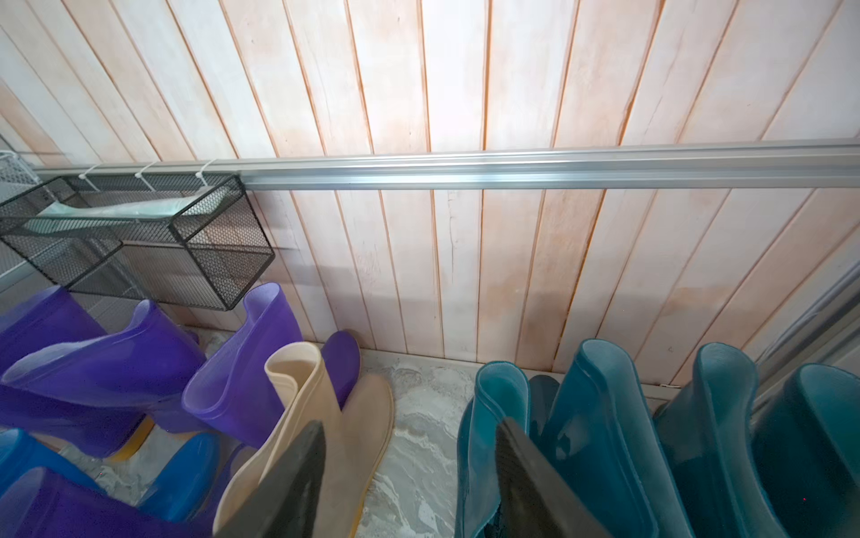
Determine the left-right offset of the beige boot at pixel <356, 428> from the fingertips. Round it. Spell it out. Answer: Left by nine centimetres.
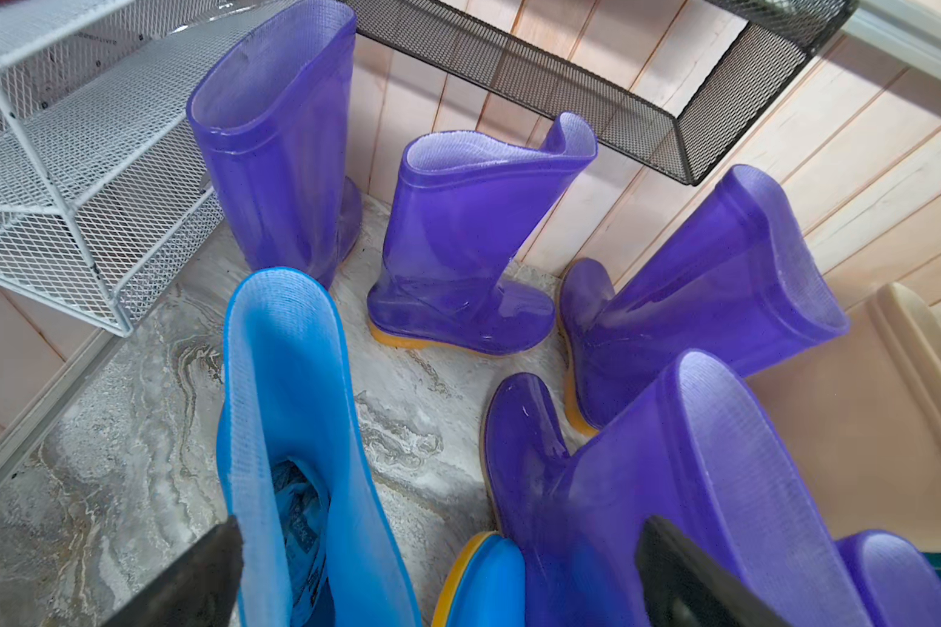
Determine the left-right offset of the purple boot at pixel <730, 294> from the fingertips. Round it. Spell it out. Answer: Right by twenty-one centimetres.
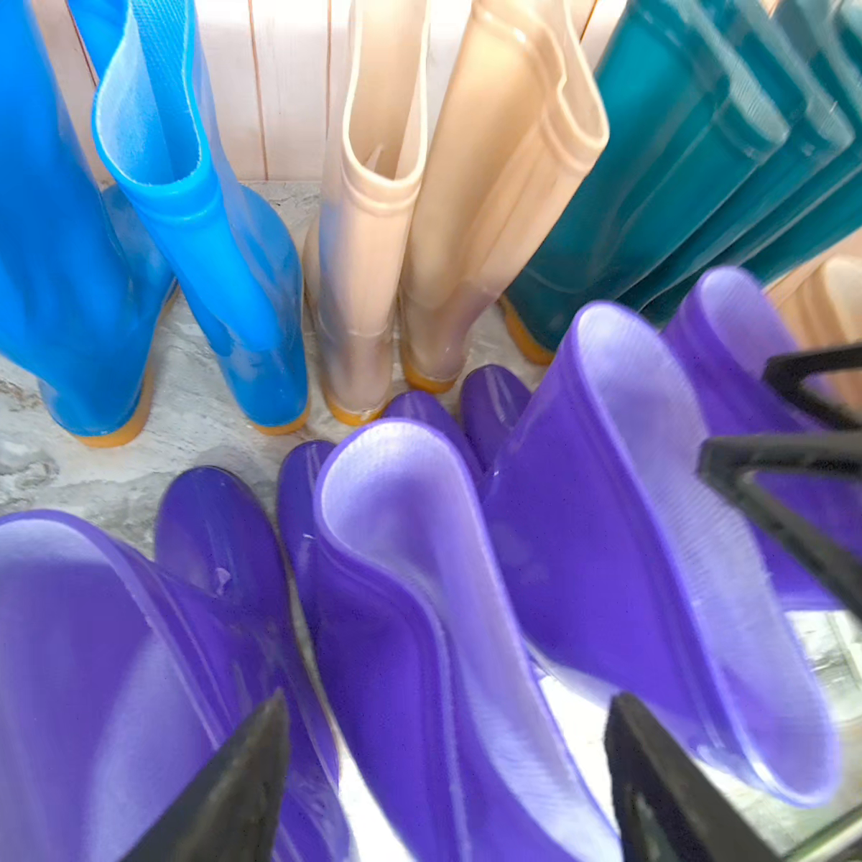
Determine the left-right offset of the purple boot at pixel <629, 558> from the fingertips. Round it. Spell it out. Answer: Right by seven centimetres.
